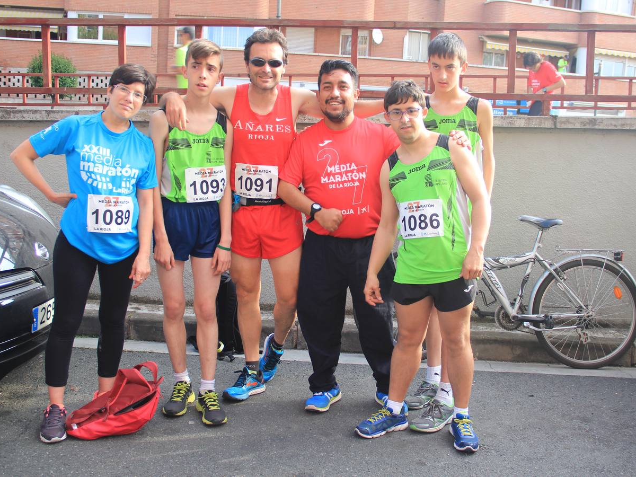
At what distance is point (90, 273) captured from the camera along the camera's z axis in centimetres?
325

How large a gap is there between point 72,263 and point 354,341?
7.94 feet

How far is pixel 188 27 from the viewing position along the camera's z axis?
21.5 feet

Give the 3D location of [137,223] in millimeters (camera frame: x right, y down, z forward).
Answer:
(-989, -83, 3316)

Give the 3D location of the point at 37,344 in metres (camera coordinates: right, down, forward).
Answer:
(-1.58, 0.60, 3.42)

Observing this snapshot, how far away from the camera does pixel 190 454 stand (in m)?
3.08

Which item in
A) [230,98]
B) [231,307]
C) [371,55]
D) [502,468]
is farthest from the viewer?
[371,55]

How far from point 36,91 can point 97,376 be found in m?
3.35

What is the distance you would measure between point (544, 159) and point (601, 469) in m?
3.02

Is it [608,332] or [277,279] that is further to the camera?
[608,332]

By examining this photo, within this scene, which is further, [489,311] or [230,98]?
[489,311]

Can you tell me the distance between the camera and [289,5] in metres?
24.1

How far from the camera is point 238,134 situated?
3561mm

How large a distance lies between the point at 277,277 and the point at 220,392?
0.87 metres

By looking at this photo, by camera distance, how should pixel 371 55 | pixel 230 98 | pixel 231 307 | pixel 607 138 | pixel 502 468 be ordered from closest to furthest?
1. pixel 502 468
2. pixel 230 98
3. pixel 231 307
4. pixel 607 138
5. pixel 371 55

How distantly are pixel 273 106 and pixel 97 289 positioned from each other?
2914 mm

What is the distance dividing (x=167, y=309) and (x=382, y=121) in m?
2.87

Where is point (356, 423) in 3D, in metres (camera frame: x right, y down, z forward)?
(0.23, 1.07, 3.51)

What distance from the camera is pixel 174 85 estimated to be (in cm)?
1136

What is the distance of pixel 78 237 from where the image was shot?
10.3 ft

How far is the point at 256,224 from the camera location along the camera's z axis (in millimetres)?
3596

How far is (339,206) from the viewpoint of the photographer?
3.46 meters

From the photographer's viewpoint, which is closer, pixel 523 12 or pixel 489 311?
pixel 489 311
